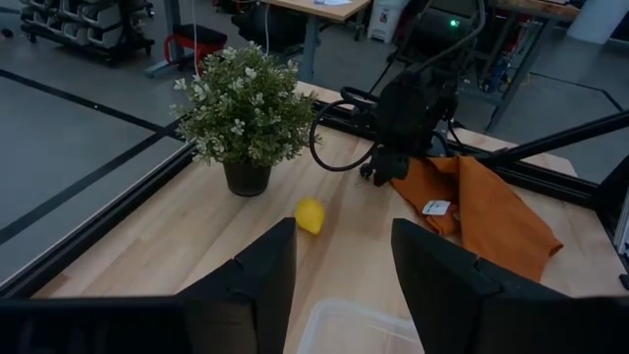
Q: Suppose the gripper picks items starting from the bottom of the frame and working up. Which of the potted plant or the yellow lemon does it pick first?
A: the yellow lemon
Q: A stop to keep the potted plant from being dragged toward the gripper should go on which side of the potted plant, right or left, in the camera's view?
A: right
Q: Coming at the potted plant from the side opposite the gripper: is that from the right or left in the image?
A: left
